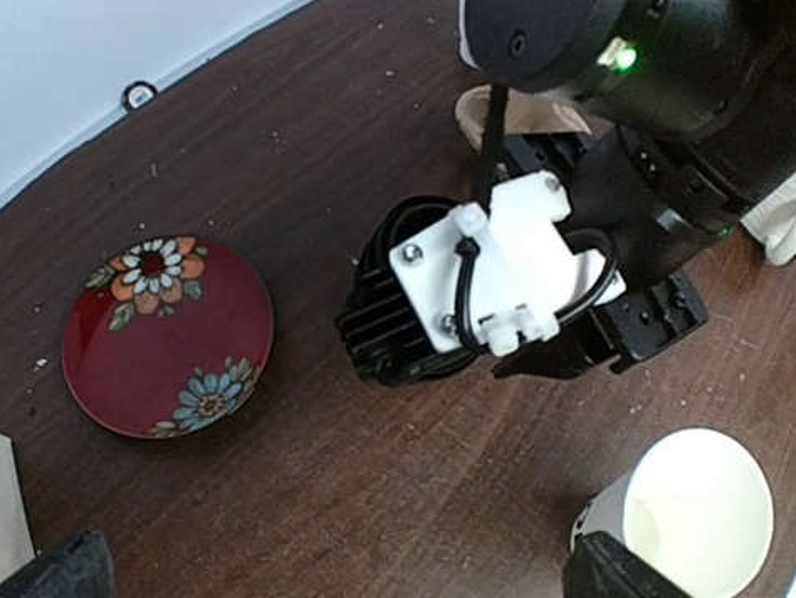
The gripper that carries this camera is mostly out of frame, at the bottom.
Question: Along the approach vector, what's the offset from the TCP to the white paper cup near <667, 523>? No need to be exact.
Answer: Approximately 13 centimetres.

Question: how far is the red flowered plate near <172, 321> away from the gripper tips
No need to be exact.
Answer: Approximately 32 centimetres.

Question: How far do I need to slide sideways to line up with the white paper cup near <667, 523>? No need to be exact.
Answer: Right: 20 centimetres.

